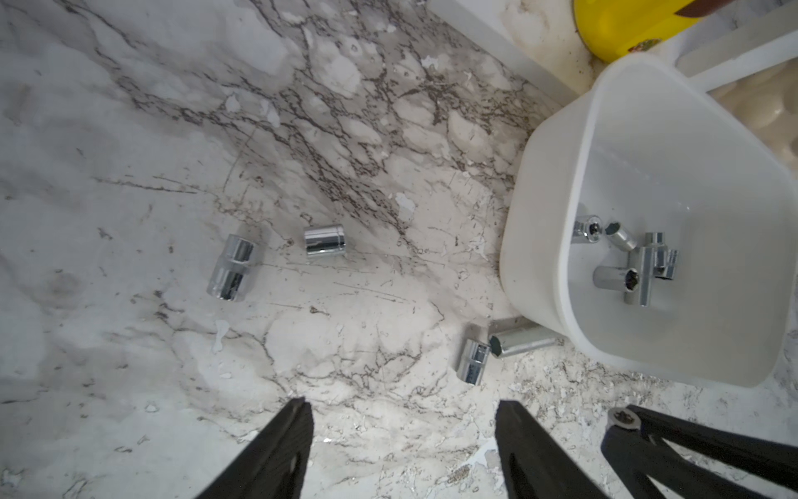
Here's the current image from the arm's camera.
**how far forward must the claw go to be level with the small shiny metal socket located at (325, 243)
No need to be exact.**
3 in.

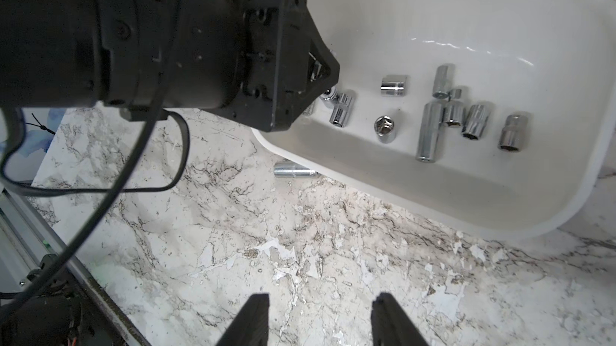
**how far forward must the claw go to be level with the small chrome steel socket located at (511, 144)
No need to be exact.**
5 in.

